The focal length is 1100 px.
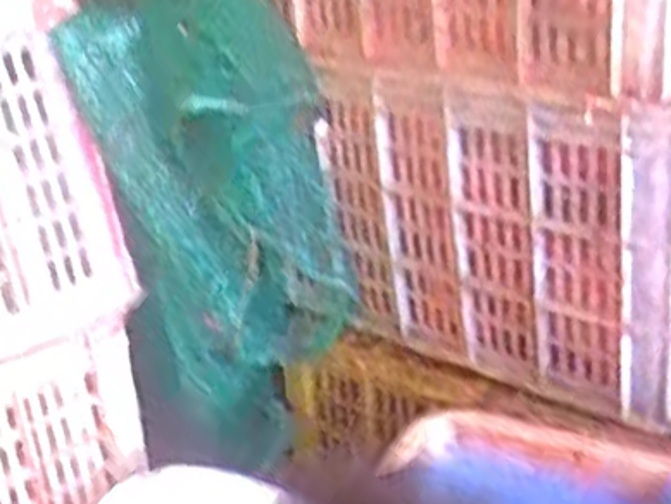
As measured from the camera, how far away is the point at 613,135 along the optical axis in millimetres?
831

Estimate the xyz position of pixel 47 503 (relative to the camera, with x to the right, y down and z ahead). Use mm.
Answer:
(-282, 246, 1080)

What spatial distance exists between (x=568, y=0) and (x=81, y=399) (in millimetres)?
596

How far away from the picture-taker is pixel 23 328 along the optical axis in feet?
3.37

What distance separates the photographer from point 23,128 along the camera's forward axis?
39.18 inches

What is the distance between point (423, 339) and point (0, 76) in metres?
0.46

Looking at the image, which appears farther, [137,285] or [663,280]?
[137,285]

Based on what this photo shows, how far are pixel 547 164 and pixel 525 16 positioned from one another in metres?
0.12

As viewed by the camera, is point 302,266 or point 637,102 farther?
point 302,266

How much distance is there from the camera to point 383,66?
3.216 ft

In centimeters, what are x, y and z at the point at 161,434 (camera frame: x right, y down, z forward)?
(-19.6, 20.5, 124.2)

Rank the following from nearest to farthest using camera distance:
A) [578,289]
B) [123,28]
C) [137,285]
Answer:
[578,289] → [123,28] → [137,285]

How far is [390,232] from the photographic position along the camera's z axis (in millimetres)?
1059

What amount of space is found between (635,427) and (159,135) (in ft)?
1.64

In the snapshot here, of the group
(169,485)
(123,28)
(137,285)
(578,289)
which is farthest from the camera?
(137,285)

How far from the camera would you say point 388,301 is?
3.603 ft

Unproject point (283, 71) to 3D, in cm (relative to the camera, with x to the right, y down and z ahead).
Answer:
(-4.9, -17.1, 104.9)

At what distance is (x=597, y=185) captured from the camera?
2.827 feet

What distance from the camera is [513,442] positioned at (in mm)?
898

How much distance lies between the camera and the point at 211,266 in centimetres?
105.7

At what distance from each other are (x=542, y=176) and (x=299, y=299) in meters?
0.36

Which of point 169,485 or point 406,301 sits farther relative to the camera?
point 406,301

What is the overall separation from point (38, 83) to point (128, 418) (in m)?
0.35
